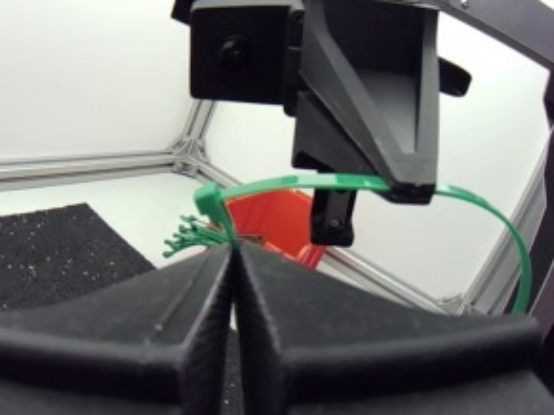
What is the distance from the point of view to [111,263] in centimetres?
55.8

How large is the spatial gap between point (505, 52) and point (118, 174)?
785mm

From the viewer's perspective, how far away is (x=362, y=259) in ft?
2.830

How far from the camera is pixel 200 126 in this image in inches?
38.35

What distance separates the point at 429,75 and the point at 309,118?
0.046 metres

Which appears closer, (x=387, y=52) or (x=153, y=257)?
(x=387, y=52)

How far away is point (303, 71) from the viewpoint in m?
0.147

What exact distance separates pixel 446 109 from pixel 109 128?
25.56 inches

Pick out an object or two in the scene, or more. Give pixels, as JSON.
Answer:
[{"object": "tie", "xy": [480, 204]}]

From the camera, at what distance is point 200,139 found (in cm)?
99.0

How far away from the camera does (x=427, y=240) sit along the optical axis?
0.807 m

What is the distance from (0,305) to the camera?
393 millimetres

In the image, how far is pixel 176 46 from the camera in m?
0.821

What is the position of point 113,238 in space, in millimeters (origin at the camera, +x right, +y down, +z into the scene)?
(-241, 52, 610)

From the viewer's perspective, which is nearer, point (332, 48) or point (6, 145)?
point (332, 48)

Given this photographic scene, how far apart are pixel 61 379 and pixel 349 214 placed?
177 millimetres

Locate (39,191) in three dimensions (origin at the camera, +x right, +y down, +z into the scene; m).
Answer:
(-0.394, -0.016, 0.643)

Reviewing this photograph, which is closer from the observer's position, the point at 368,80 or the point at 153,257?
the point at 368,80
